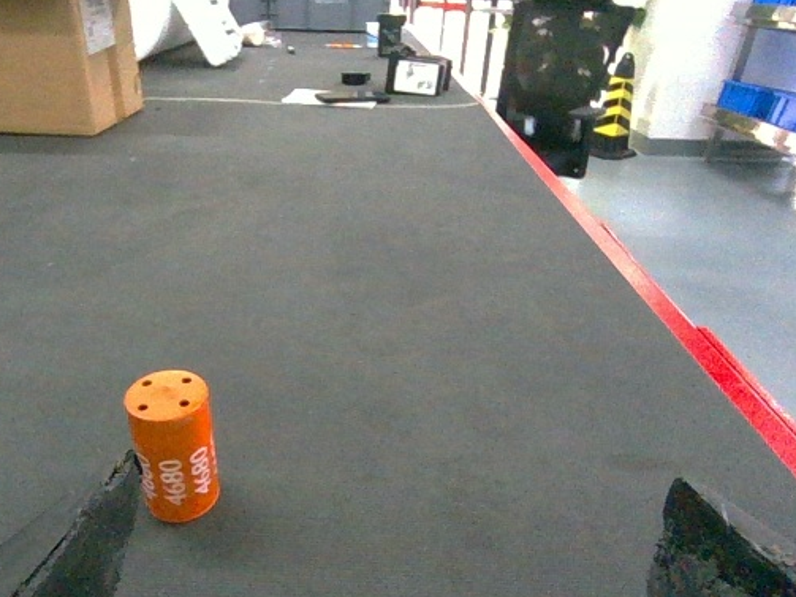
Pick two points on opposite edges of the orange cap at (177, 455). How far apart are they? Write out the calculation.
Real size ≈ 9.1 cm
Opposite edges: (160, 370), (191, 519)
Apparent size = √((191 - 160)² + (519 - 370)²) = 152 px
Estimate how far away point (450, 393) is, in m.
0.498
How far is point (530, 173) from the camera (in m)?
1.014
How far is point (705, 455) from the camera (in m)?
0.440
